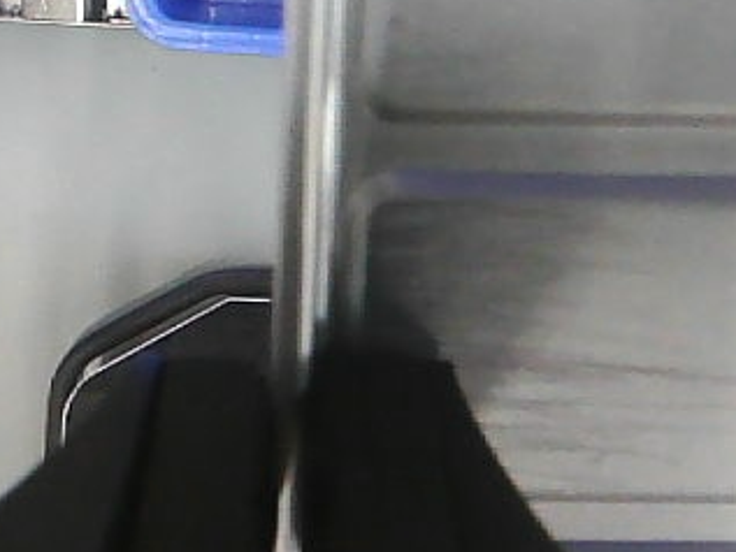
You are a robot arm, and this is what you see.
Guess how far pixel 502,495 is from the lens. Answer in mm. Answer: 94 millimeters
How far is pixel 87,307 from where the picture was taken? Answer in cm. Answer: 103.2 centimeters
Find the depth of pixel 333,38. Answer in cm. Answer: 11.5 centimeters
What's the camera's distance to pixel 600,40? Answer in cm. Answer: 12.2 centimeters
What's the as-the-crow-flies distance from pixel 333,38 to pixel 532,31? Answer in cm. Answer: 2.1 centimeters
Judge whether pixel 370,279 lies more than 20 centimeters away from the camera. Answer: no
